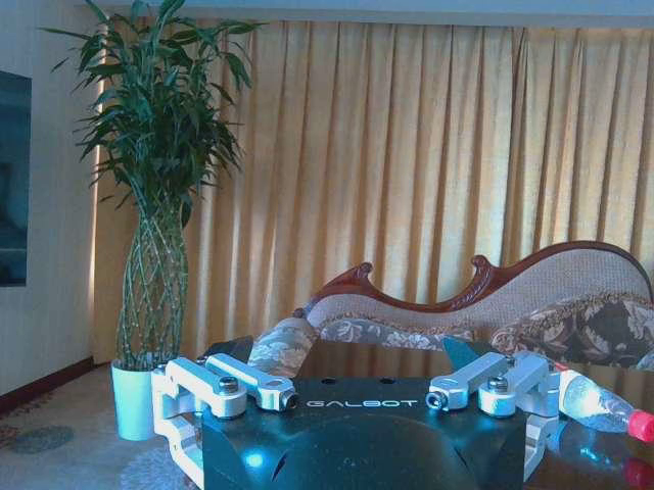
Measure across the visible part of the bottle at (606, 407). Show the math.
Physical span ≈ 5.3 cm
Edge pixels: (594, 429), (614, 394)
Apparent span = √((614 − 594)² + (429 − 394)²) = 40 px
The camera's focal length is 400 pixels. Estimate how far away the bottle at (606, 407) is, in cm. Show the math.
Distance = focal length × physical span ÷ apparent span = 400 × 5.3 ÷ 40 = 53.0 cm
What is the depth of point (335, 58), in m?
2.521
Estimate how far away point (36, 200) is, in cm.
218.8
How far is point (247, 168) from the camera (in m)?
2.561
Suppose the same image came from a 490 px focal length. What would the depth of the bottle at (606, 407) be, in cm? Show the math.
Distance = focal length × physical span ÷ apparent span = 490 × 5.3 ÷ 40 = 64.9 cm
